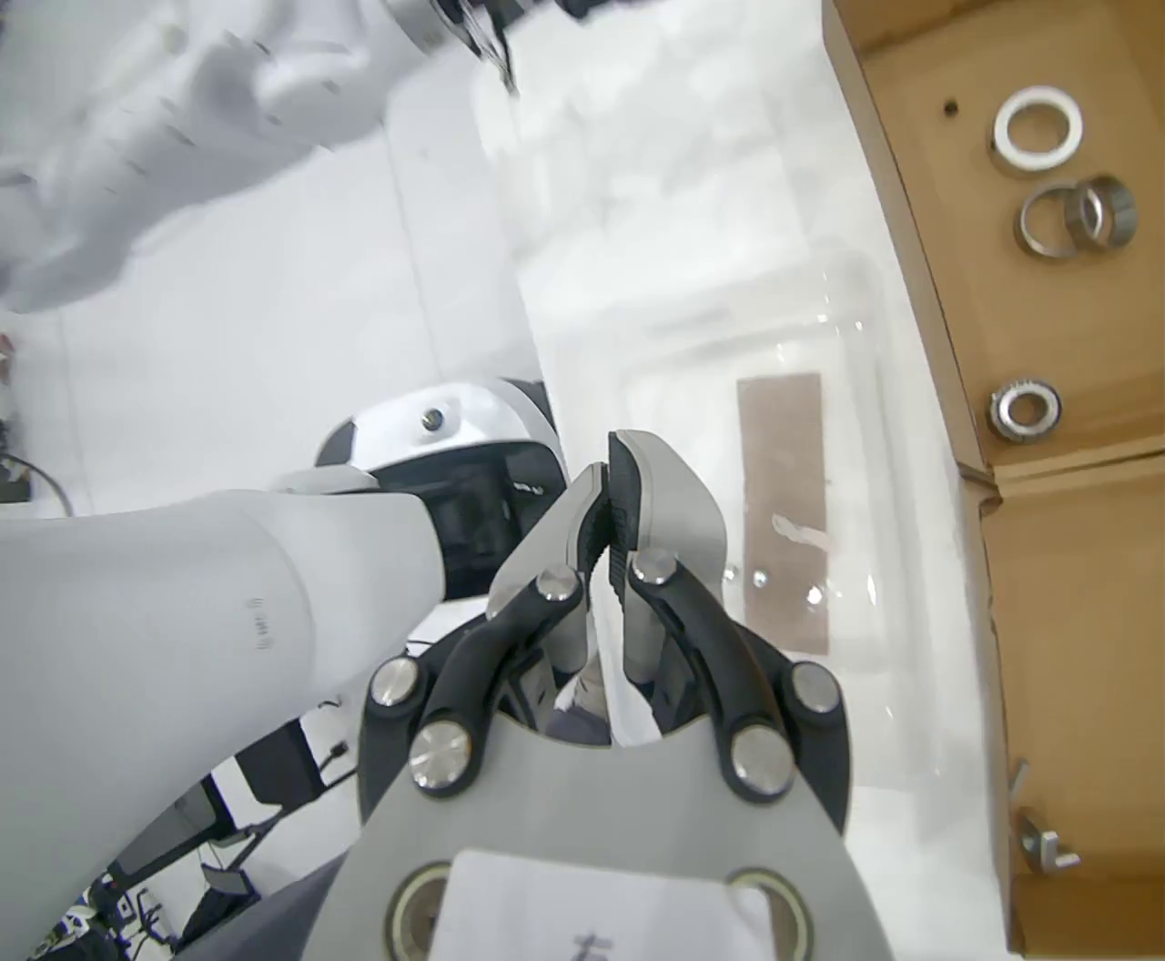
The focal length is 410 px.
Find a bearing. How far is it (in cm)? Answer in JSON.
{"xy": [1027, 409], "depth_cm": 26.5}
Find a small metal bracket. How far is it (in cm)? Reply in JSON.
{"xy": [1048, 848], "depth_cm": 26.7}
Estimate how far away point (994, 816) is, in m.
0.291
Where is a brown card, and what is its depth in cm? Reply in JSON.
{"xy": [783, 454], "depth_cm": 32.7}
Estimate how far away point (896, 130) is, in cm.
27.7
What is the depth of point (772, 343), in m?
0.324
